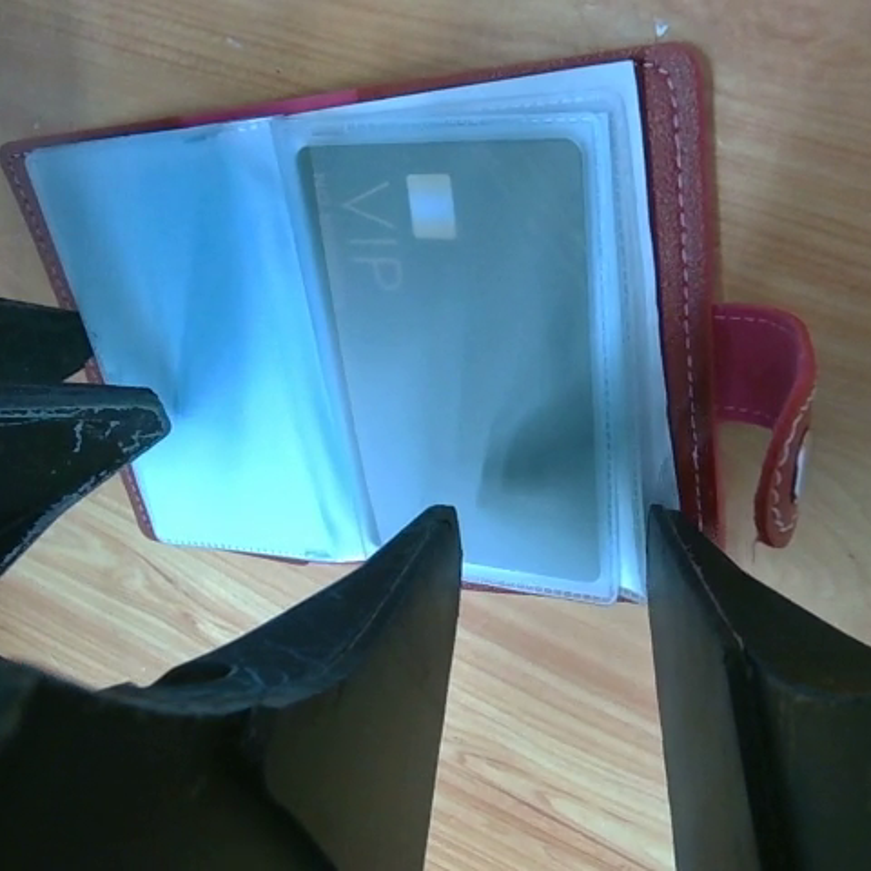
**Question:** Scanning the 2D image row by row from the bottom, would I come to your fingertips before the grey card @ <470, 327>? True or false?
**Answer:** True.

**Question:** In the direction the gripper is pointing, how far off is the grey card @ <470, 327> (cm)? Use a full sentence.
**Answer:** Along the gripper's pointing direction, the grey card @ <470, 327> lies ahead of the fingertips by 2.3 cm.

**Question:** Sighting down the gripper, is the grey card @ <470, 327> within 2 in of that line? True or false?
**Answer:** true

